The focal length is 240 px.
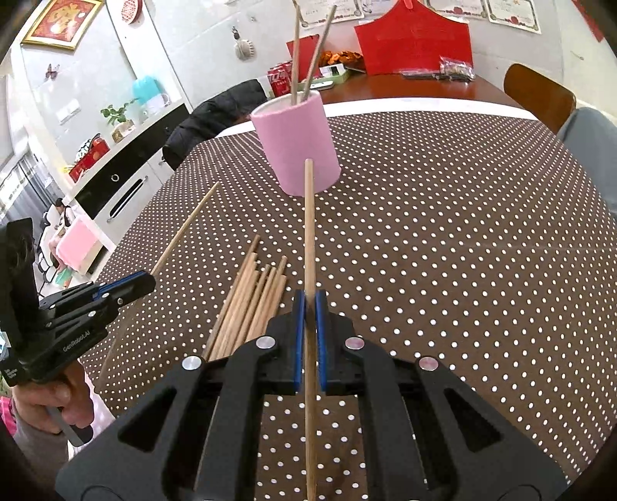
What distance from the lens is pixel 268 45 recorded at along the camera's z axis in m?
0.838

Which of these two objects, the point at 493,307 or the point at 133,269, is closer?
the point at 493,307

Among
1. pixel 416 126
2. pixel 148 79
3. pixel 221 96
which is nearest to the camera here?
pixel 416 126

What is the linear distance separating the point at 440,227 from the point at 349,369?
17.6 cm

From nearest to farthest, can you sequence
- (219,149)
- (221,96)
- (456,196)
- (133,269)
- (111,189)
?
(456,196), (133,269), (219,149), (221,96), (111,189)

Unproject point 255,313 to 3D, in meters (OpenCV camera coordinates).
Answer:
(-0.046, 0.065, 0.193)

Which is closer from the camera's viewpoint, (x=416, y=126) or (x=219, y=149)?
(x=416, y=126)

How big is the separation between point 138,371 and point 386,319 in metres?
0.255

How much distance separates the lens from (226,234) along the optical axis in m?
0.280

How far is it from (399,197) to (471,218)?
81mm

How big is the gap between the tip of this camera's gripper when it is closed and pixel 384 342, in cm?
6.6

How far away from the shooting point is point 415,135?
0.313 meters

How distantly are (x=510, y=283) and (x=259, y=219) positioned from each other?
0.879ft

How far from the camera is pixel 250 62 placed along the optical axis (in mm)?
926

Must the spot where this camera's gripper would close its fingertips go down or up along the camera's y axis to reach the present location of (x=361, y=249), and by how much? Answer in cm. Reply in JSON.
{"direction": "up", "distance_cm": 2.6}

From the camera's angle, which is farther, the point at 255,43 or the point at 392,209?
the point at 255,43

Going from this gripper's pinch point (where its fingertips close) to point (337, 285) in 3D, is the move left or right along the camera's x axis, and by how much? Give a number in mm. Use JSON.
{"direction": "right", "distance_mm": 22}

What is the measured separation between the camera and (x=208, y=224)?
1.000ft

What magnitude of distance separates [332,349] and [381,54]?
91.4cm

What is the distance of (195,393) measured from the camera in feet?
0.174

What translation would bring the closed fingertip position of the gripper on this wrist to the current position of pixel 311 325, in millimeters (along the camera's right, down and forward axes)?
(0, 5, -23)

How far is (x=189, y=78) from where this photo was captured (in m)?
1.043

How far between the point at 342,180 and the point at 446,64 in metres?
0.702

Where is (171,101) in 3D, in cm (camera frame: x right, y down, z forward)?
(-88.7, -87.7, 115.7)

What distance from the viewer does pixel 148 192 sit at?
1040 mm

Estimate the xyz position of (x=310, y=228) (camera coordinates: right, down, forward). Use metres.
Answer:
(0.001, -0.006, 0.148)

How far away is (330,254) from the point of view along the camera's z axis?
21.4 centimetres
